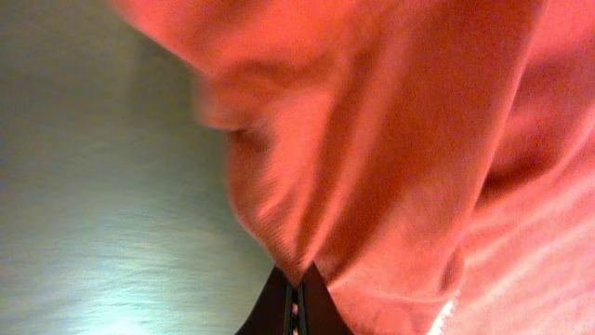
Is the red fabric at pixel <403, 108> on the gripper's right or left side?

Right

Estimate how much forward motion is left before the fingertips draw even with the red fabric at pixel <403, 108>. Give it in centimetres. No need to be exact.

3 cm

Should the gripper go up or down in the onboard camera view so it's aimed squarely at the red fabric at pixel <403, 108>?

Up

